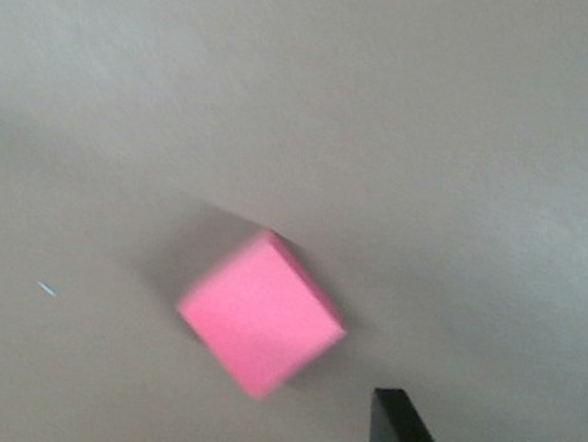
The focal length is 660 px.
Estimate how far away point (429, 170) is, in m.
0.39
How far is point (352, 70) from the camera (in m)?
0.39
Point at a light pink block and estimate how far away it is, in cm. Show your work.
Location: (257, 310)
Endpoints: (222, 266), (301, 366)
Size in pixels = √((301 − 222)² + (366 − 266)²) = 127 px
True size ≈ 6.6 cm
Depth = focal length × true size / size in pixels = 660 × 6.6 / 127 = 34.3 cm
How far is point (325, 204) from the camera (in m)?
0.39
